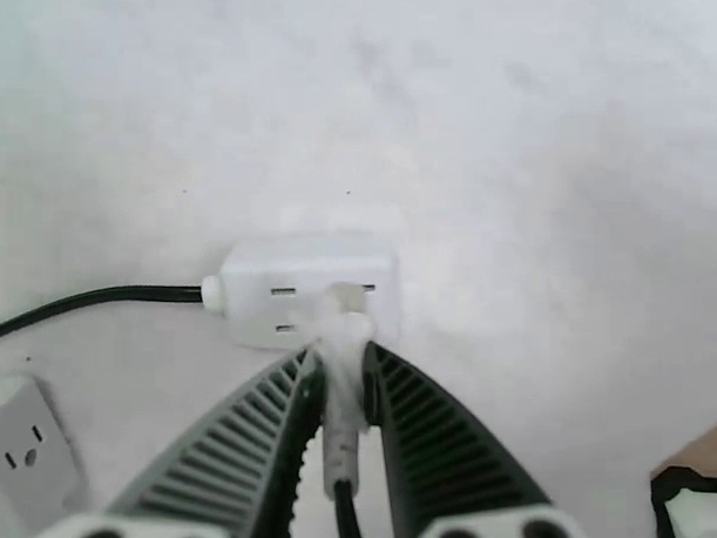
For this image, determine the depth of the surface at (41,69). Report lengths in inches. Return JSON. -> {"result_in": 4.8}
For this image, determine the depth of the surface at (236,274). Report lengths in inches. Return JSON. -> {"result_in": 5.7}
For this image, determine the depth of the surface at (5,320). Report lengths in inches. Return JSON. -> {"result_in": 6.2}
